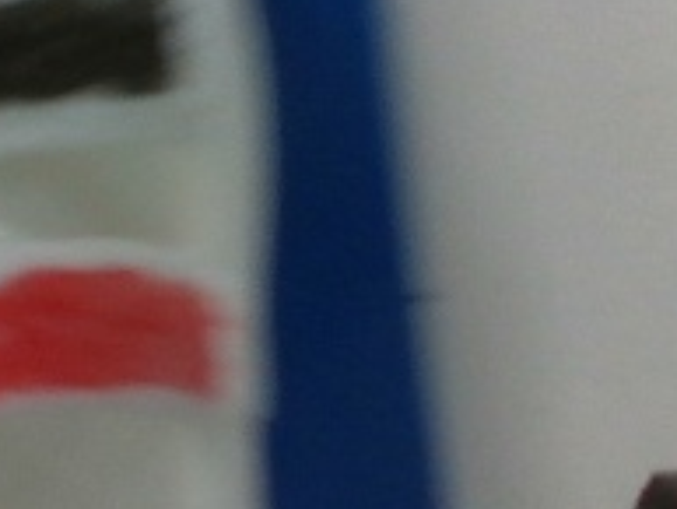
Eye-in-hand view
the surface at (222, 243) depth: 13.1 centimeters.
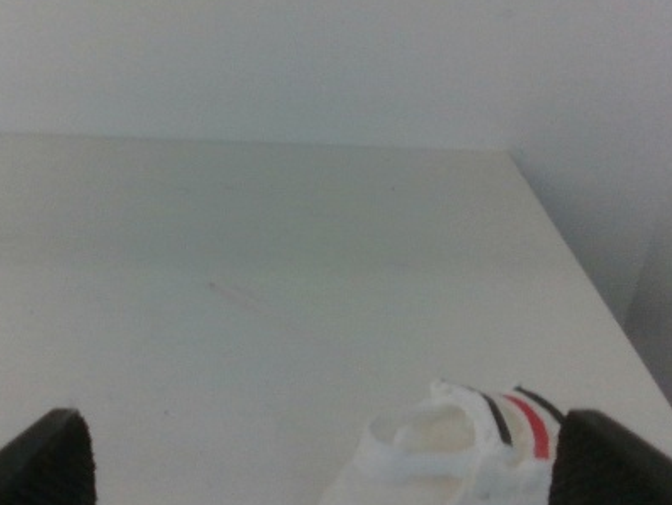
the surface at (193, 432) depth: 34.4 centimeters.
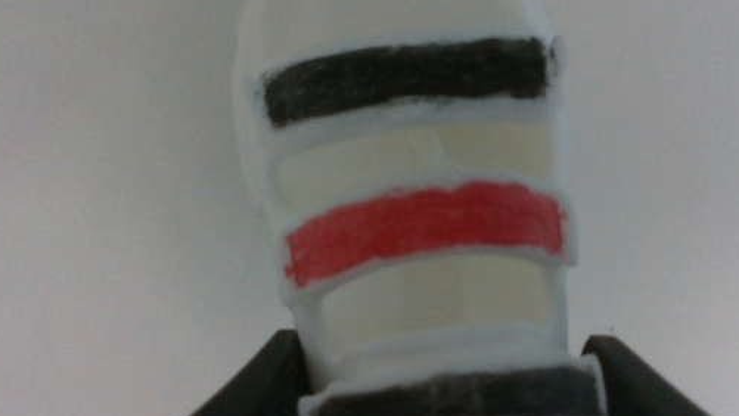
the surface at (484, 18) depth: 9.4 centimeters.
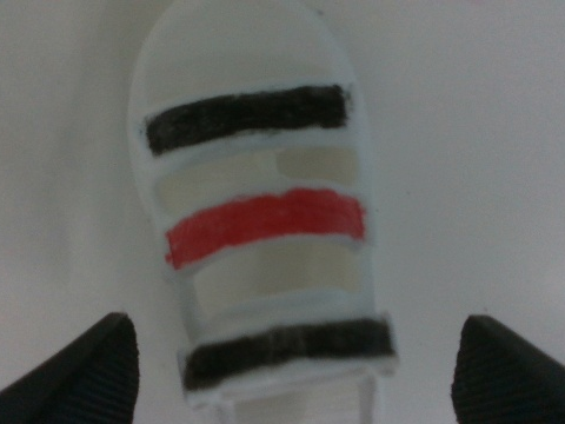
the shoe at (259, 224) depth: 10.1 centimeters.
